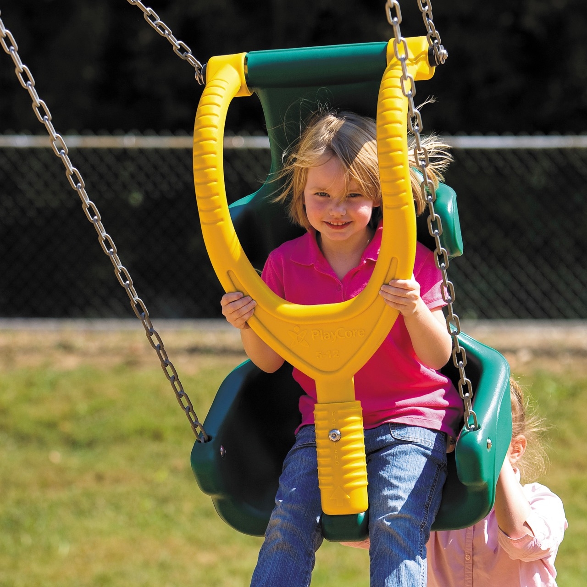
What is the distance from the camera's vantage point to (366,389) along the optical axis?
480cm

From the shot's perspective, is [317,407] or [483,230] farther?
[483,230]

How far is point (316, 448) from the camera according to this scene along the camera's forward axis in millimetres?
4617

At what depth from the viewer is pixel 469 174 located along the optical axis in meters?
14.5

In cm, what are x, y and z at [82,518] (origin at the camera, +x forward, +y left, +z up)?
(923, 112, -119)

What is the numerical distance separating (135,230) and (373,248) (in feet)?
34.5

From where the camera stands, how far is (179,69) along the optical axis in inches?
618

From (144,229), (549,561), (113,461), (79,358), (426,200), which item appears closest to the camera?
(426,200)

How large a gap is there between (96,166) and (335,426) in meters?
10.6

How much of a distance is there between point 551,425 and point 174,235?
5.85m

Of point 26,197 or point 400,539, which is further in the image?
point 26,197

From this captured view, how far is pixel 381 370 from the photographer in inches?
189

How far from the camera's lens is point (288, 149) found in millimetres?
5379

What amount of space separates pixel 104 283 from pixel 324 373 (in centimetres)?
1143

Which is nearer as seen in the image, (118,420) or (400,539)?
(400,539)

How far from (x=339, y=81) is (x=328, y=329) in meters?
1.02

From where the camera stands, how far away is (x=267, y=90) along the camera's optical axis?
17.2 ft

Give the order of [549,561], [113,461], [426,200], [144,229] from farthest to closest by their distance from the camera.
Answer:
[144,229], [113,461], [549,561], [426,200]

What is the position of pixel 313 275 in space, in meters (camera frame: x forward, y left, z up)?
(4.93, -0.06, 0.05)

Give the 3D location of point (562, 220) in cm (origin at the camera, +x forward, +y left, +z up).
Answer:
(1447, -224, 60)

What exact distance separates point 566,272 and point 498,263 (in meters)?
0.57

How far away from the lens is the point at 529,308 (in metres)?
14.6

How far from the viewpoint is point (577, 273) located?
14484 mm
